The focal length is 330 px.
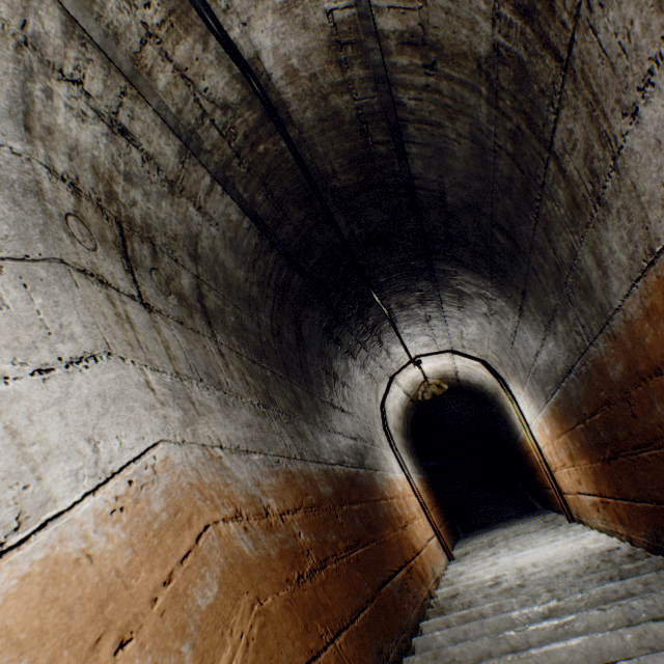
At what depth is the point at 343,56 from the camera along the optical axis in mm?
1361

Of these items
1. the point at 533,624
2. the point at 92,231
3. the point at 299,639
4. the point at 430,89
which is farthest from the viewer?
the point at 533,624

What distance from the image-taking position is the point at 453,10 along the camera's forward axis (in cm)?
115

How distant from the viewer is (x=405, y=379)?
16.3ft

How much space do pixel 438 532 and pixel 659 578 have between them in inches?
121

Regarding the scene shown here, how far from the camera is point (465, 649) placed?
1.88m

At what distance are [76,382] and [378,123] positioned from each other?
5.38ft

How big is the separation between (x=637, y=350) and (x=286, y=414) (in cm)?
177

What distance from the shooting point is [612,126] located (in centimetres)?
100

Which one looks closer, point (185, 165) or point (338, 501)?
point (185, 165)

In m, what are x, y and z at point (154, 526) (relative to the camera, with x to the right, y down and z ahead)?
(-0.52, 0.56, 0.96)

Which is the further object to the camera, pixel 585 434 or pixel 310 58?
pixel 585 434

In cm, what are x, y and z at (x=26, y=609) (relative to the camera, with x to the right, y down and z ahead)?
(-60, 54, 65)

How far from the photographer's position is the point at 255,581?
1220 millimetres

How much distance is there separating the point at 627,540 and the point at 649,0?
350cm

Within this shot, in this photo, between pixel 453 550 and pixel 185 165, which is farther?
pixel 453 550

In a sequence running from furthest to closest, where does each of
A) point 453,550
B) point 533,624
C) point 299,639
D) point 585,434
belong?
point 453,550 > point 585,434 > point 533,624 > point 299,639

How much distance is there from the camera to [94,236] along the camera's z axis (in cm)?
120

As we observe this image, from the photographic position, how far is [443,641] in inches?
84.2

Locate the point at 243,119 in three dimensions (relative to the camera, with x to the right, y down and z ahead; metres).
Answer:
(-0.39, -0.94, 1.47)

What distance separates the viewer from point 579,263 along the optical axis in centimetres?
149

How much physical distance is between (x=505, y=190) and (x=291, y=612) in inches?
83.7

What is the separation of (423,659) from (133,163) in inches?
116
